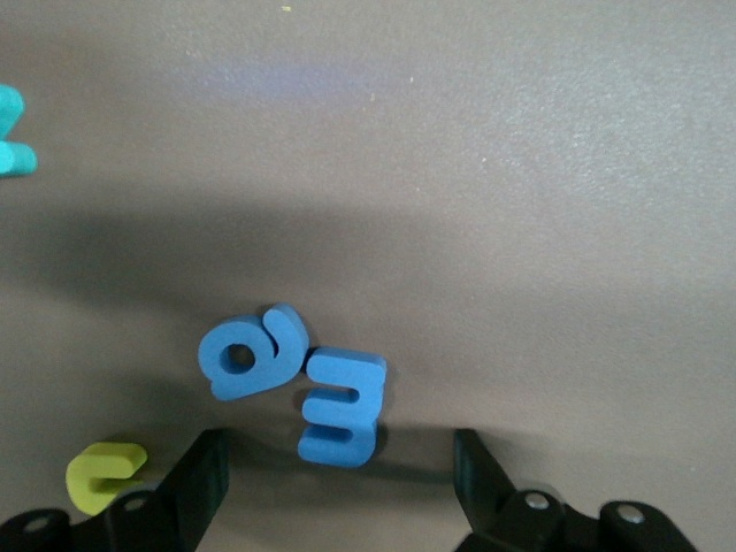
Looking through the camera, the blue three-pronged letter at (338,408) is about 13.7 centimeters away.
The distance between the lens and the spot at pixel (382,285) is 13.6 centimeters.
The distance separating the blue three-pronged letter at (338,408) and the blue round letter at (253,350) is roughly 3.1 centimeters.
Between the spot at pixel (357,380) and the spot at pixel (382,285), the distance is 3.0 centimeters.
The blue round letter at (253,350) lies at roughly 13.4 centimeters from the camera.
The camera is separated from the spot at pixel (224,139) by 13.0 centimeters.
